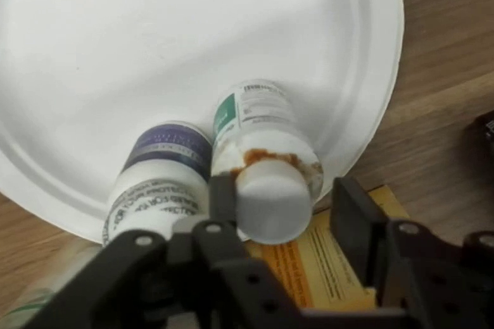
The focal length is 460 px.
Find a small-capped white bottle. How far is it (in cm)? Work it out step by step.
Location: (266, 155)
Edge pixels: (235, 176), (308, 140)
Apparent size = √((308 - 235)² + (176 - 140)²) = 81 px
Physical size ≈ 3.0 cm
Depth = focal length · physical size / apparent size = 460 · 3.0 / 81 = 17.0 cm
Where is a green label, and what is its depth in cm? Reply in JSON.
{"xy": [227, 111], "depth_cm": 20.6}
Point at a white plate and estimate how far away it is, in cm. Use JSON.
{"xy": [103, 14], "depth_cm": 22.5}
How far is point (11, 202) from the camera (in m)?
0.27
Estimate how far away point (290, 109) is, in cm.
20.1
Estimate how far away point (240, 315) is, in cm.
8.7
